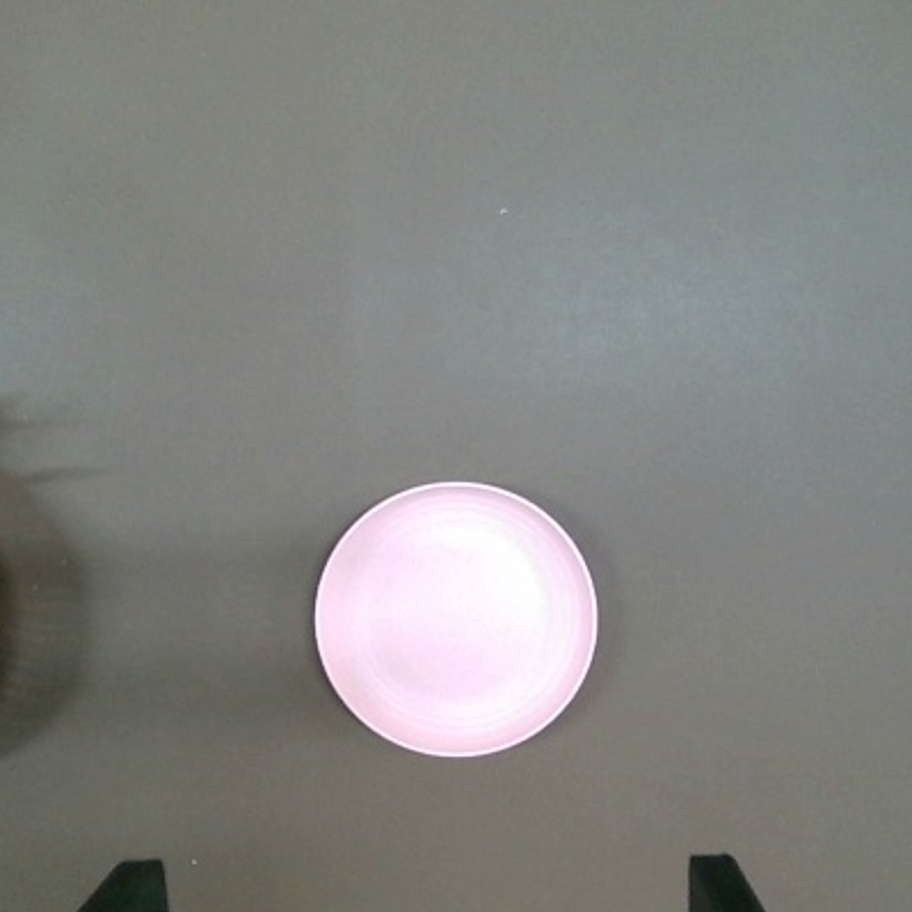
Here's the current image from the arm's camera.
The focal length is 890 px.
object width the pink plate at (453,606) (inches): 7.7
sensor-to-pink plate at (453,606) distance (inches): 24.9
